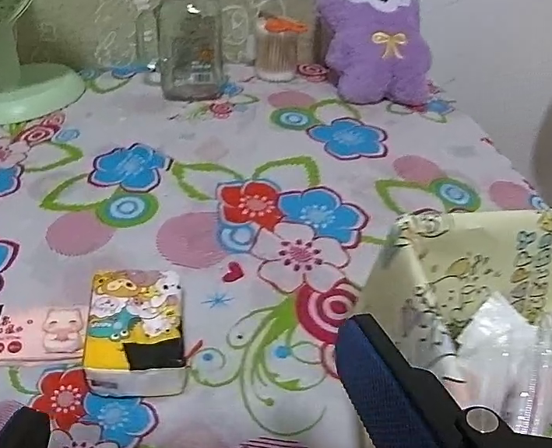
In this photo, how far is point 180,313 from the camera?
25.8cm

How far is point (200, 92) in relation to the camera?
534 millimetres

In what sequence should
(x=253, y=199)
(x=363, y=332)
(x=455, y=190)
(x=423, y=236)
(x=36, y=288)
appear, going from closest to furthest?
1. (x=363, y=332)
2. (x=423, y=236)
3. (x=36, y=288)
4. (x=253, y=199)
5. (x=455, y=190)

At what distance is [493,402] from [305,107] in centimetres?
41.4

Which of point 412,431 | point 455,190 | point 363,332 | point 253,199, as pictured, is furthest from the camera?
point 455,190

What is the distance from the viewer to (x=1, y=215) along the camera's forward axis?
1.128 feet

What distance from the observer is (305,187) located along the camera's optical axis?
0.403m

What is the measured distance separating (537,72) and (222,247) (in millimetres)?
692

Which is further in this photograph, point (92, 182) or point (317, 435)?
point (92, 182)

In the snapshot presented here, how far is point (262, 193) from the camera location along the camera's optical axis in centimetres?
39.5

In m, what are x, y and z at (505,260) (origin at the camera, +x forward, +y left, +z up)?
(0.221, -0.117, -0.020)

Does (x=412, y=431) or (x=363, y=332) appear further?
(x=363, y=332)

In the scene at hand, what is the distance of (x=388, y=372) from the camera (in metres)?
0.099

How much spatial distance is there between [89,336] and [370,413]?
0.170 metres

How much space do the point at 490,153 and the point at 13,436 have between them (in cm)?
50.4

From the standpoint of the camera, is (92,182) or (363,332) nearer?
(363,332)

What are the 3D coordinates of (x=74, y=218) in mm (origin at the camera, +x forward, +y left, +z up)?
(348, 155, 3)

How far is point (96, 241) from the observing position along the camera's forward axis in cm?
32.9

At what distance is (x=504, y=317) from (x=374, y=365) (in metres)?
0.156

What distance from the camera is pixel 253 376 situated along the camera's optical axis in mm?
252

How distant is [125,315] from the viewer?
24.1 cm

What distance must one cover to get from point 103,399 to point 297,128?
344 mm

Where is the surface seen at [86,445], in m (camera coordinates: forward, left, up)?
(0.205, 0.087, -0.112)
